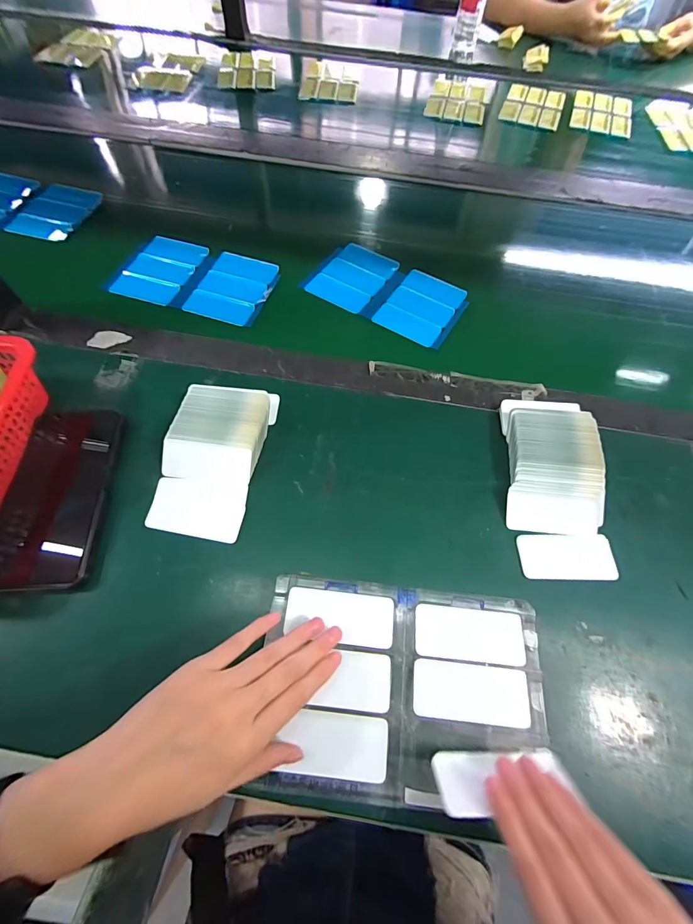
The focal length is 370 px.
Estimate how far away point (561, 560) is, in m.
0.33
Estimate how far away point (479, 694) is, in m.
0.27
